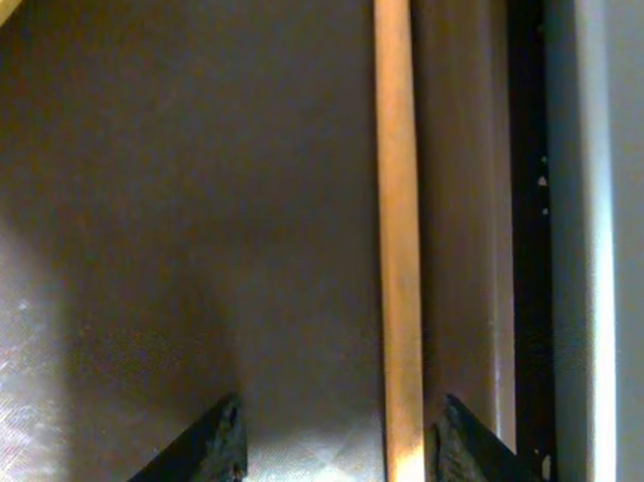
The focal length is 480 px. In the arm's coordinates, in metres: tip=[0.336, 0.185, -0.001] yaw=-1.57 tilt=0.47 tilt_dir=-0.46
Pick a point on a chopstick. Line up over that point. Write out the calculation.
Chopstick: pixel (397, 217)
Going straight down, the gripper lands at: (324, 423)
Gap right in the image ≈ 0.014 m
Gap up in the image ≈ 0.043 m
Image right, in the arm's axes = (cos(yaw), sin(yaw)) = (cos(-1.57), sin(-1.57)) = (0.001, -1.000)
Image up, in the arm's axes = (-sin(yaw), cos(yaw)) = (1.000, 0.001)
Move = gap right × image right + gap up × image up = 0.014 × (0.001, -1.000) + 0.043 × (1.000, 0.001) = (0.043, -0.014) m
New position = tip + move = (0.336, 0.185) + (0.043, -0.014) = (0.379, 0.171) m
Length of the move = √(0.043² + (-0.014)²) = 0.045 m
Lined up already (within 0.02 m)? 0.045 ≥ 0.02, so no
